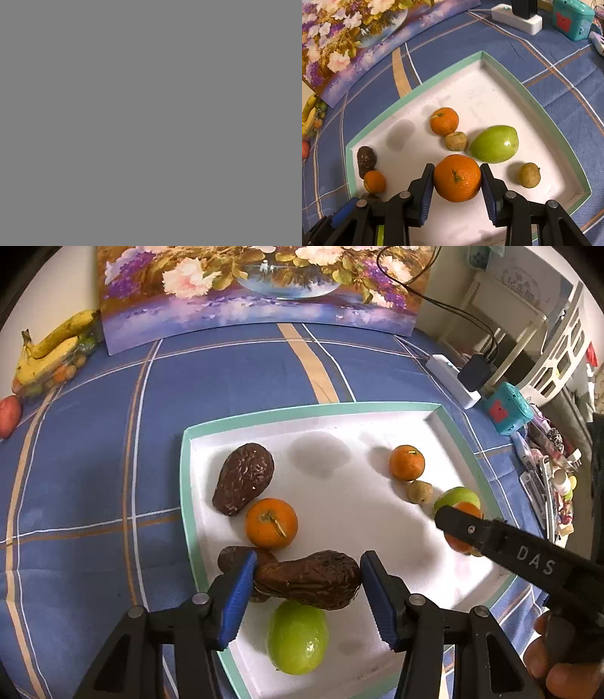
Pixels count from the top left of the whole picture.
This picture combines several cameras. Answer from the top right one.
the green apple @ <494, 143> or the large orange @ <457, 177> farther away: green apple
closer one (the power strip @ <517, 18>, the tray @ <527, 100>): tray
which farther the point at <406, 141> vs the point at <479, 177>: point at <406, 141>
camera depth of the point at <515, 207> (millimeters): 63
viewer distance to the point at <465, 152> (millimeters): 173
